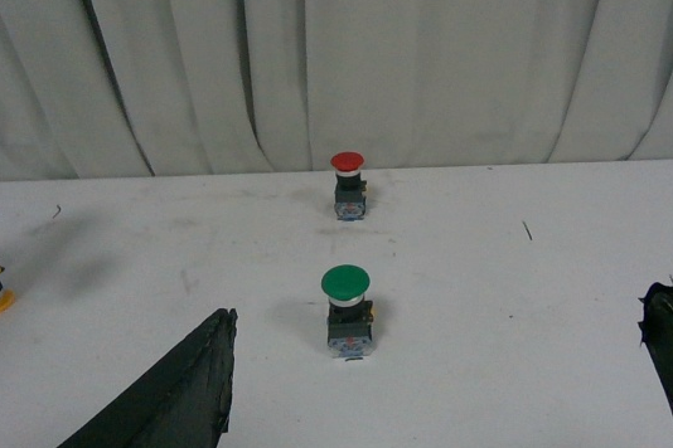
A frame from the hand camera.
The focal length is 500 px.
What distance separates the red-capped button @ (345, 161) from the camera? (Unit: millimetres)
575 millimetres
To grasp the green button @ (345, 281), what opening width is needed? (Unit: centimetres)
3.6 centimetres
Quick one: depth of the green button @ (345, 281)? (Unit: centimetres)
39.2 centimetres
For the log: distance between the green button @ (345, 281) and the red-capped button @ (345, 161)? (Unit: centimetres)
21.2 centimetres
